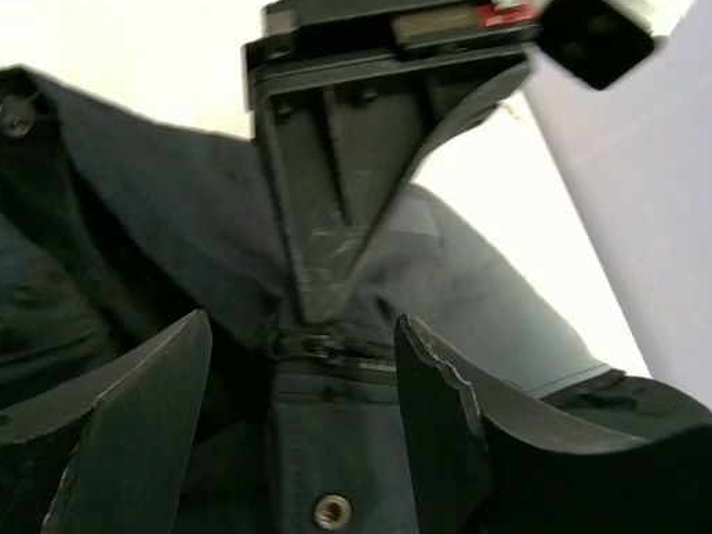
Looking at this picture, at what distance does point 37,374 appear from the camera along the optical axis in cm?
19.4

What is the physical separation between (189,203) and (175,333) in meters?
0.200

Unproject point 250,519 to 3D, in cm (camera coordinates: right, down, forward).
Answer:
(-4.2, 10.0, 21.1)

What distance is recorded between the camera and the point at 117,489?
80mm

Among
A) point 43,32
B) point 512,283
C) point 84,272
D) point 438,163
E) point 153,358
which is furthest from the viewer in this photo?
point 438,163

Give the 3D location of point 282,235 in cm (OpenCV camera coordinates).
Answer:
(-2.6, -1.1, 18.8)

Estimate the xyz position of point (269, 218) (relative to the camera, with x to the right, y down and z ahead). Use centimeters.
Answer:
(-5.6, -3.1, 34.6)

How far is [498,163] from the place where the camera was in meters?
0.654

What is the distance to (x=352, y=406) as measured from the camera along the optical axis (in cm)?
19.7

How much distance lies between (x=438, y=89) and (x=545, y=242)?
486 millimetres

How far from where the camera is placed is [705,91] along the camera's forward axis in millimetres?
618

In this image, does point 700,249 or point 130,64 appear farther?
point 700,249

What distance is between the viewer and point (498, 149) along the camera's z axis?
670mm

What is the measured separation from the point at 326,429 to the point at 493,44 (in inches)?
5.80

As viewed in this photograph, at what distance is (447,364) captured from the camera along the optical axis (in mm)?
109

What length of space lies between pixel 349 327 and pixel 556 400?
0.224 m

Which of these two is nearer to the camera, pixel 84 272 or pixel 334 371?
pixel 334 371

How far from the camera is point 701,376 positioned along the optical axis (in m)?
0.624

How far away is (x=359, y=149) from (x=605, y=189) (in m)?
0.610

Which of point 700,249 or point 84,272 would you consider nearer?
point 84,272

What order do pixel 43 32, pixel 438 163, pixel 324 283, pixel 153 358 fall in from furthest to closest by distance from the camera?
pixel 438 163 > pixel 43 32 > pixel 324 283 > pixel 153 358

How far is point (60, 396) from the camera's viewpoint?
0.278 feet

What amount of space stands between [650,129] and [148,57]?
1.882ft
